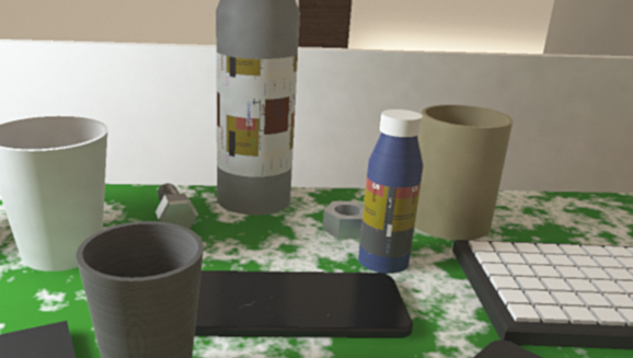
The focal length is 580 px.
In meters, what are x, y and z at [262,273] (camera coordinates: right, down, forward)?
(-0.042, 0.073, 0.447)

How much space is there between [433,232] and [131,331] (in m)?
0.331

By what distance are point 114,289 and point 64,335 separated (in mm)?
114

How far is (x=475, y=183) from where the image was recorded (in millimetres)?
522

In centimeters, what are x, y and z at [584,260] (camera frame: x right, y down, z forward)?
(21.4, 6.6, 48.5)

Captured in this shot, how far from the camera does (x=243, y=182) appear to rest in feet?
1.808

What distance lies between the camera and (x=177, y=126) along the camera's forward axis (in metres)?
0.798

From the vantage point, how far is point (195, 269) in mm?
293

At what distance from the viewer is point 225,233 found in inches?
20.56

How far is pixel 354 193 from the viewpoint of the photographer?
63.1 cm

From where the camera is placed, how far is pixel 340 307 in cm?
41.1

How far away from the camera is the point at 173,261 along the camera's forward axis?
0.331 m

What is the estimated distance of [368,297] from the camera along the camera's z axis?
42.6cm

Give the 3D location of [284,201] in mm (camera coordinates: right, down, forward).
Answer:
(-32, 23, 577)
